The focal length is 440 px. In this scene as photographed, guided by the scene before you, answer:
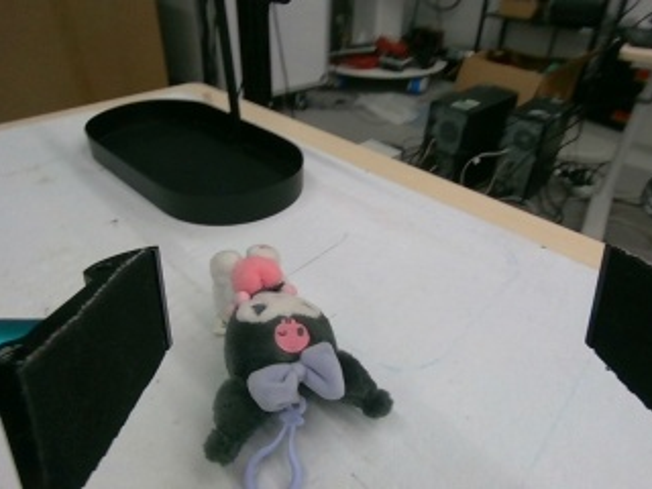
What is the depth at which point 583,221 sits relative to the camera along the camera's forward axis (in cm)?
158.8

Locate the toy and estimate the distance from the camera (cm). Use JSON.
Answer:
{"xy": [280, 375], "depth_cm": 21.5}

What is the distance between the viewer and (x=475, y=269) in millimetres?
354

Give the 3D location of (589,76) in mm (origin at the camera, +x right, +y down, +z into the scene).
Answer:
(1437, -915, 2380)

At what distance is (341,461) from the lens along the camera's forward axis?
0.738 feet

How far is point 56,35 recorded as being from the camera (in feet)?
5.375

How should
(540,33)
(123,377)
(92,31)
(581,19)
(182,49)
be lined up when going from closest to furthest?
(123,377) → (92,31) → (182,49) → (581,19) → (540,33)

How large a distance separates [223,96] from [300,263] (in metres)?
0.507

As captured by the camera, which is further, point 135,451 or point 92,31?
point 92,31

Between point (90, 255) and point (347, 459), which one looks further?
point (90, 255)

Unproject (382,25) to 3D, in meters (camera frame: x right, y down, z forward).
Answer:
(0.359, -1.399, 2.813)

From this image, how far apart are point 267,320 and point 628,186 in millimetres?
2109

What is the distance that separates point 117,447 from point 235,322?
8.7 centimetres

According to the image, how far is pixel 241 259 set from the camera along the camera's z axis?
27.3 centimetres

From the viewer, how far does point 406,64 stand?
9.049 feet

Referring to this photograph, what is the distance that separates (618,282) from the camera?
0.086 meters

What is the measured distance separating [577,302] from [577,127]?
243.3 cm

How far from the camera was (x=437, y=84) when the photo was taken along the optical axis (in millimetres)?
2909
